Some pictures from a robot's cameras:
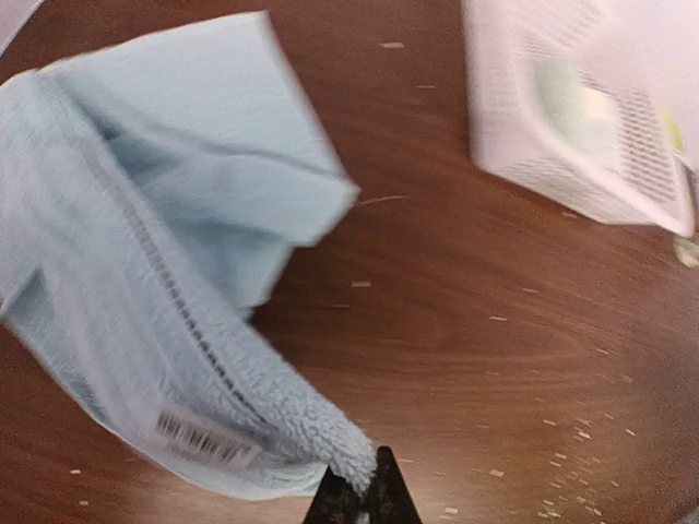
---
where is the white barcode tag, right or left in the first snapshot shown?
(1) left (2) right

1

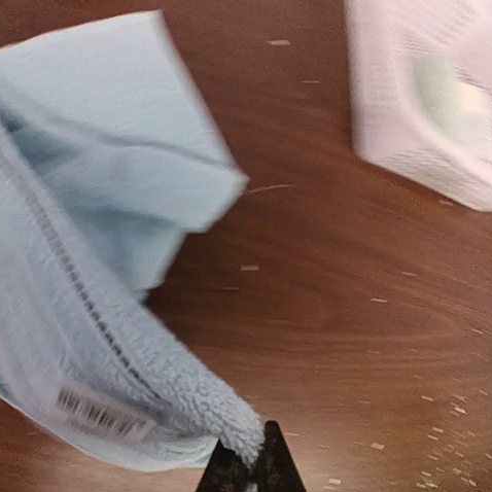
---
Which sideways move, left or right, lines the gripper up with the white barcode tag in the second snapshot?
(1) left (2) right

1

